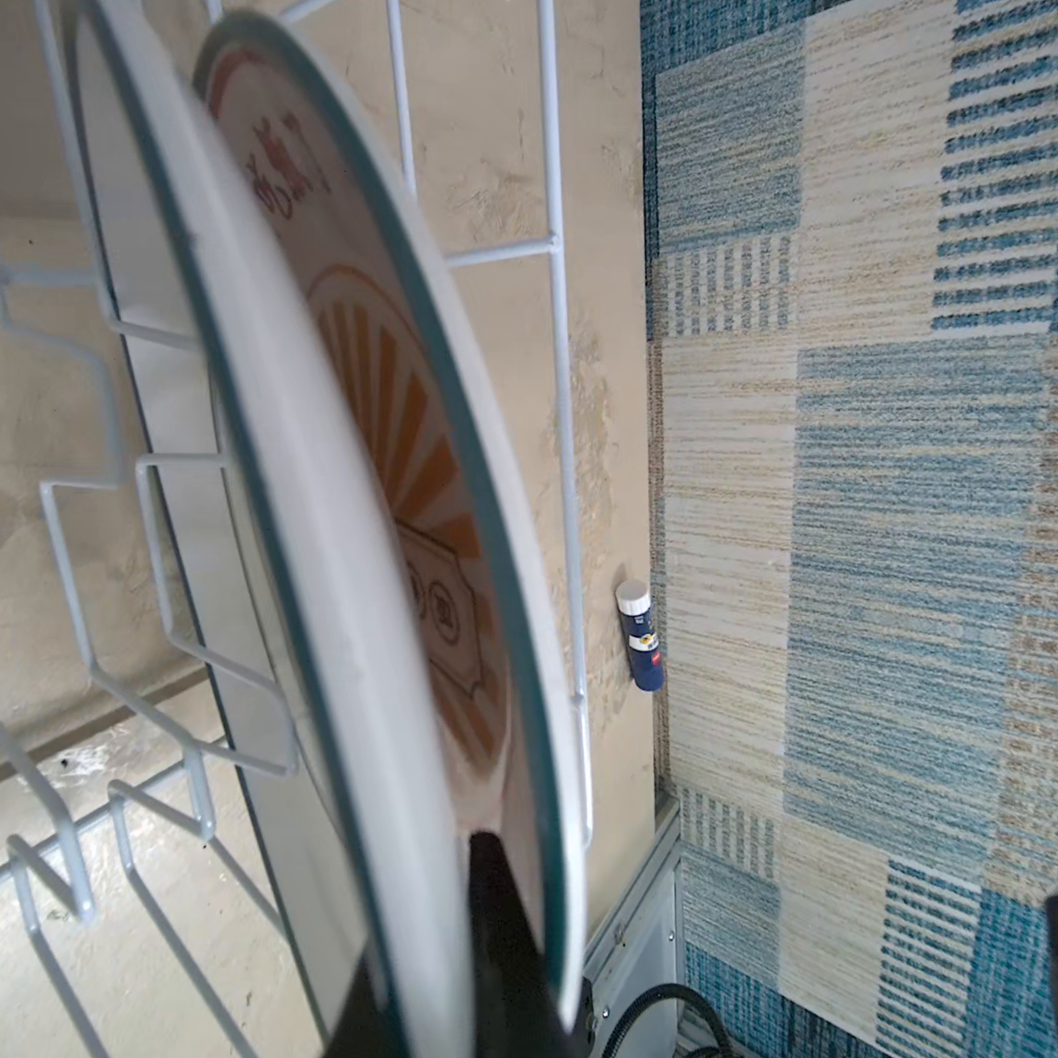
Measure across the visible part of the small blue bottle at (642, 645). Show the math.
Actual span ≈ 9.9 cm
Edge pixels: (630, 580), (651, 692)
Span in the image = √((651 - 630)² + (692 - 580)²) = 114 px
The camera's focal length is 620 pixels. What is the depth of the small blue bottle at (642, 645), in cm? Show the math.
Depth = focal length · actual span / span in the image = 620 · 9.9 / 114 = 53.8 cm
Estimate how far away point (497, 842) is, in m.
0.090
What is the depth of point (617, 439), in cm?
47.5
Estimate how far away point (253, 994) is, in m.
0.263
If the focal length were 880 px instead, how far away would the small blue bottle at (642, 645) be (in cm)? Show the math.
Depth = focal length · actual span / span in the image = 880 · 9.9 / 114 = 76.4 cm
